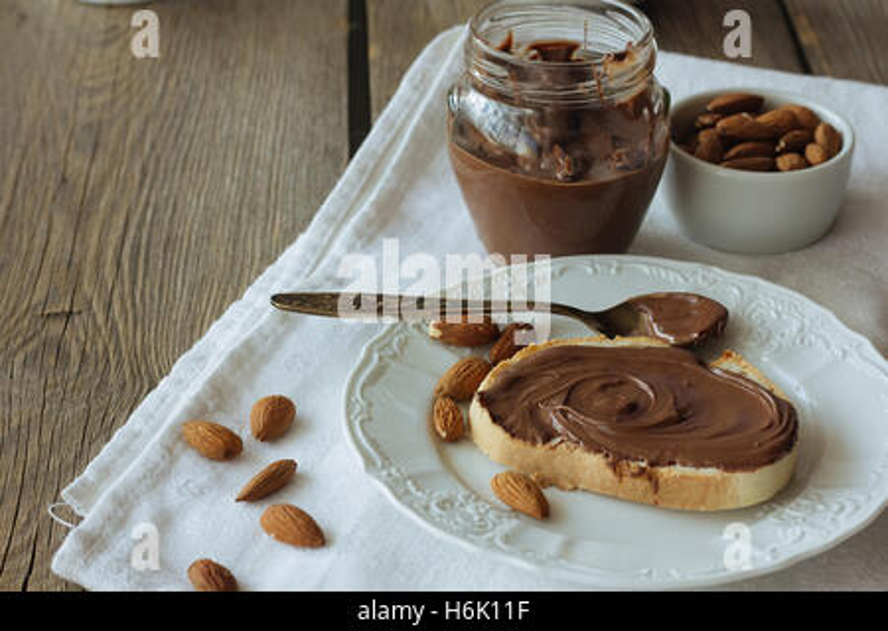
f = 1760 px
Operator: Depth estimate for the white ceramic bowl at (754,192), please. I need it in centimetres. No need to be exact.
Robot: It's roughly 64 centimetres from the lens.
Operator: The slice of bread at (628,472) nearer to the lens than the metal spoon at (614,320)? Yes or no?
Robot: yes
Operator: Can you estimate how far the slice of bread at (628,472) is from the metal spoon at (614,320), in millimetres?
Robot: About 92 millimetres apart.
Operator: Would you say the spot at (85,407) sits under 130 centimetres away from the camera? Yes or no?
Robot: yes
